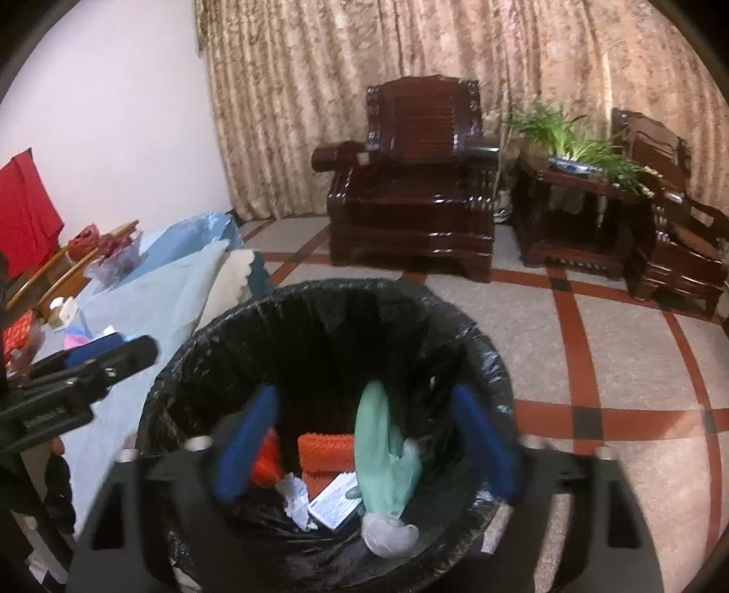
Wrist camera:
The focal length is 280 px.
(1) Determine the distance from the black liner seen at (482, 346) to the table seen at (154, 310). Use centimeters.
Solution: The distance from the black liner seen at (482, 346) to the table seen at (154, 310) is 51.6 centimeters.
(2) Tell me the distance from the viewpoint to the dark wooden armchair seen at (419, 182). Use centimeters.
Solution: In camera coordinates, the dark wooden armchair seen at (419, 182) has a depth of 136.6 centimeters.
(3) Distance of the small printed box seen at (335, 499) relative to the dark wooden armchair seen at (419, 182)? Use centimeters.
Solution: The vector from the dark wooden armchair seen at (419, 182) to the small printed box seen at (335, 499) has a length of 144.5 centimeters.
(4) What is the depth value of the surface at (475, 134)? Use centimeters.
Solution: The surface at (475, 134) sits 124.8 centimeters from the camera.
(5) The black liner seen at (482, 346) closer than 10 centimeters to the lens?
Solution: No
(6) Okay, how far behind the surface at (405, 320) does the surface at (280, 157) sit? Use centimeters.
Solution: From the camera, the surface at (280, 157) is more distant than the surface at (405, 320) by 171.0 centimeters.
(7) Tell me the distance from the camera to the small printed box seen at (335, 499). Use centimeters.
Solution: The depth of the small printed box seen at (335, 499) is 34.2 centimeters.
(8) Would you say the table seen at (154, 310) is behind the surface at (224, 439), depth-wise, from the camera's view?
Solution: Yes
